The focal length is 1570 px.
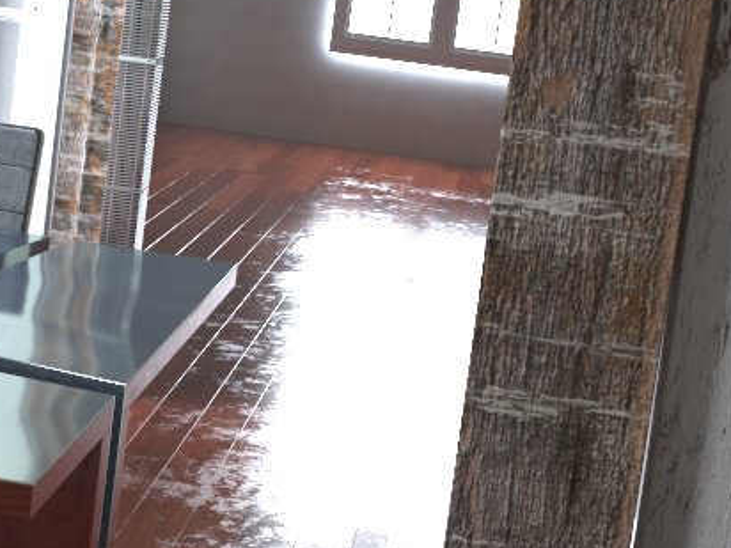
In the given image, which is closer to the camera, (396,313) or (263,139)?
(396,313)

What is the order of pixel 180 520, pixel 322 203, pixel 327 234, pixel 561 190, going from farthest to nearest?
pixel 322 203 → pixel 327 234 → pixel 180 520 → pixel 561 190

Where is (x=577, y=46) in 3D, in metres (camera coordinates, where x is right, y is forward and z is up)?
(0.20, 1.44, 0.21)

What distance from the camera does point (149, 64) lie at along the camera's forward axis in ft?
15.4

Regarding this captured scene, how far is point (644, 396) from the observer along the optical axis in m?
1.50

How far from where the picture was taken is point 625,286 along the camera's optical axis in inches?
58.5

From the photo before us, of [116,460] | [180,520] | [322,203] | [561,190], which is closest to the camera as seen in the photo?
[561,190]

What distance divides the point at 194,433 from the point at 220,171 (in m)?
4.95

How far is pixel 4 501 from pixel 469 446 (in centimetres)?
116

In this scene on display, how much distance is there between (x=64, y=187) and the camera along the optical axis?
15.9ft

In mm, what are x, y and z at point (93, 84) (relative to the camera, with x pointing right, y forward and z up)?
(-825, 4774, 576)

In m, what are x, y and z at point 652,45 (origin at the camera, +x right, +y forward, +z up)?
(0.27, 1.44, 0.21)

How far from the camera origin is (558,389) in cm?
151

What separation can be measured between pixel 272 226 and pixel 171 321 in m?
4.67

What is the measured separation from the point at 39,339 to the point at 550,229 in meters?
1.94

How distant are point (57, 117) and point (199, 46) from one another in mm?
6627

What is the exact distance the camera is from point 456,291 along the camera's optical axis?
7.18 m

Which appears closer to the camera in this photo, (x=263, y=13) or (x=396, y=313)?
(x=396, y=313)

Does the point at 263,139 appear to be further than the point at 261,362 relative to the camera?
Yes

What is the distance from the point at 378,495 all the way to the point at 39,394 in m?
1.78

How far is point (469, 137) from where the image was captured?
11.3 m

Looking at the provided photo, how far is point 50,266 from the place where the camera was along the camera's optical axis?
3846 millimetres

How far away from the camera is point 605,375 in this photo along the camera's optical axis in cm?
150
